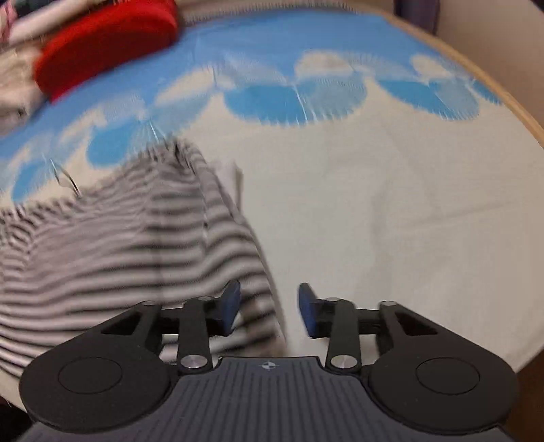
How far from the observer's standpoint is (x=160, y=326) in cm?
8.2

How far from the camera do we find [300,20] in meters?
0.66

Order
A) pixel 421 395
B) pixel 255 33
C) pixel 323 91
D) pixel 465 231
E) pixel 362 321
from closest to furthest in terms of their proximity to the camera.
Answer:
pixel 421 395, pixel 362 321, pixel 465 231, pixel 323 91, pixel 255 33

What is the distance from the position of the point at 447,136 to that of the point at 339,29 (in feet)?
1.81

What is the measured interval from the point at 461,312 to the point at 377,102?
1.118 ft

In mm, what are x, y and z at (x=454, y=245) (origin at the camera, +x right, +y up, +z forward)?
(196, -18, 218)

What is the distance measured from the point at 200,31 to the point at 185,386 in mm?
1030

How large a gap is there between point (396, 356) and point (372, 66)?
573 mm

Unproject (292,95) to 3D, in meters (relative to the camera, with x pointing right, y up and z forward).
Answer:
(0.039, 0.221, 0.382)

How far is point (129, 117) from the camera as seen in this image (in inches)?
16.73

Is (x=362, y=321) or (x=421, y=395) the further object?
(x=362, y=321)

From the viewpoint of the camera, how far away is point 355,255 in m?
0.23

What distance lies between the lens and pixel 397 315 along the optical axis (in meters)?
0.08

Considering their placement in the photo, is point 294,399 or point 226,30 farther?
point 226,30

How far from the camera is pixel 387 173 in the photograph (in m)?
0.28

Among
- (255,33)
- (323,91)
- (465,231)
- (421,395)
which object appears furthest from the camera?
(255,33)

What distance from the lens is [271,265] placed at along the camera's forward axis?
23.0 centimetres

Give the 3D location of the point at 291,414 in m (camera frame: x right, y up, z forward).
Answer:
(0.004, -0.037, 0.041)

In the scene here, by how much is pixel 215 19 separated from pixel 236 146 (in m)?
0.92

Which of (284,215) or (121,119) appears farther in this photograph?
(121,119)

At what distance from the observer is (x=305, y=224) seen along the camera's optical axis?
0.819 ft

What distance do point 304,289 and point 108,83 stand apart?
0.84 m

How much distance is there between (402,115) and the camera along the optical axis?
33.8 cm
